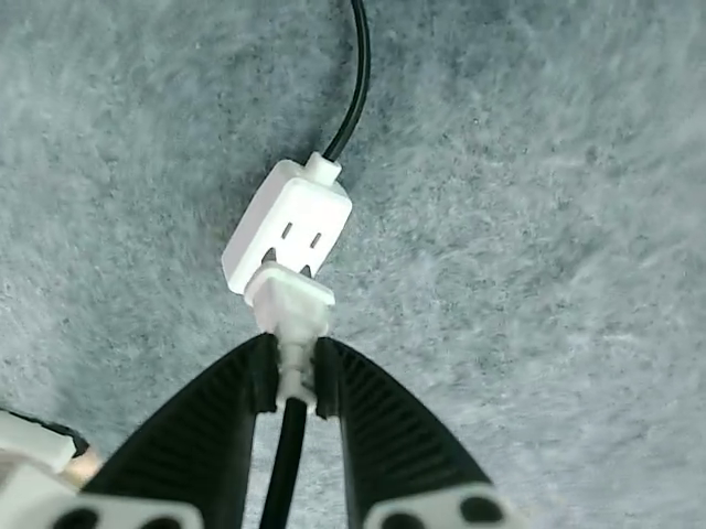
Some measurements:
1. what is distance of the outlet socket seen at (289, 226) to the camera
6.7in.
2. Distance to the spot at pixel (105, 417) exceeds distance to the white two-prong plug seen at (289, 301) by how much?
4.2in.
3. What's the camera depth reading for the spot at pixel (643, 179)?
8.3in.
4. Camera-to-spot at pixel (206, 391) range?
4.1in.
5. Guess how far the spot at pixel (28, 422) is from the lens.
9.4in.
